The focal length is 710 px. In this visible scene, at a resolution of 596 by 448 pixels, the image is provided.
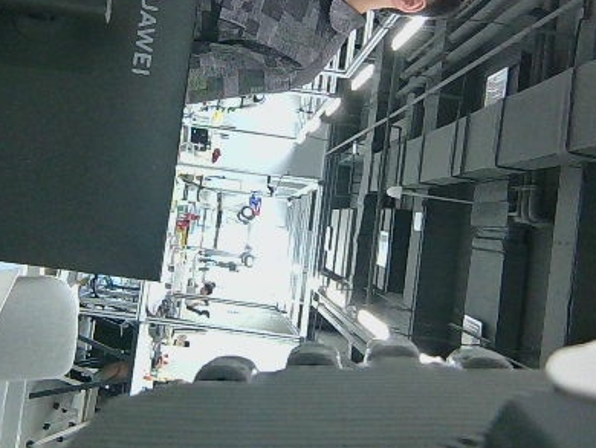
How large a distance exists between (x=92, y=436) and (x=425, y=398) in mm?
49

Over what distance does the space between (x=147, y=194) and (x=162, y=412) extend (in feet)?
2.160

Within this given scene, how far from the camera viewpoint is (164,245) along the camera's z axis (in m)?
0.753

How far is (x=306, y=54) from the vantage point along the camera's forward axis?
1335 mm

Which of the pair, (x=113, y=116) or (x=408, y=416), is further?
(x=113, y=116)

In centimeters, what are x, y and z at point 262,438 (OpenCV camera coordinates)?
(-0.5, 2.9, 9.9)

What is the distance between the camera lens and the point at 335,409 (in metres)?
0.105

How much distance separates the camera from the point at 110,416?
0.104 metres

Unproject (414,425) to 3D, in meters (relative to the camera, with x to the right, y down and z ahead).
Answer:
(0.016, 0.028, 0.102)

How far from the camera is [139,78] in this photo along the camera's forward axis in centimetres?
73.4

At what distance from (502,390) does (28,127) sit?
709 mm

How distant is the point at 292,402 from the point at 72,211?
2.232ft

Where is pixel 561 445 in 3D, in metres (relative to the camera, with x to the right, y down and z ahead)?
(0.028, 0.023, 0.079)

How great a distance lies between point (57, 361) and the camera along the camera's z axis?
141.1cm

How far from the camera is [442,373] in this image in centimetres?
12.1

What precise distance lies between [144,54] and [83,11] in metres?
0.078

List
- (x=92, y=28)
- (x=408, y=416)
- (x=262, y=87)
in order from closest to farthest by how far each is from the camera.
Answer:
(x=408, y=416) < (x=92, y=28) < (x=262, y=87)

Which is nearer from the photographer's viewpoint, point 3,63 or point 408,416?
point 408,416

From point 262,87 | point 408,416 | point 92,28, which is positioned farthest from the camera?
point 262,87

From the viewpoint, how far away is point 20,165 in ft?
2.418

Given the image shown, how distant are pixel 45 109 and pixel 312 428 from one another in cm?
70.5

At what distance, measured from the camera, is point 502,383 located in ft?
0.388
